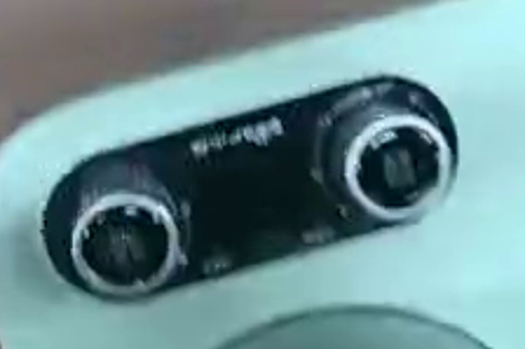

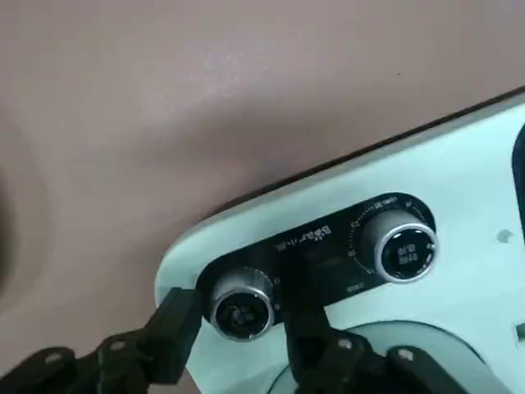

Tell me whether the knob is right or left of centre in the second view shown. right
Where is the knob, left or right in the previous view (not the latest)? left
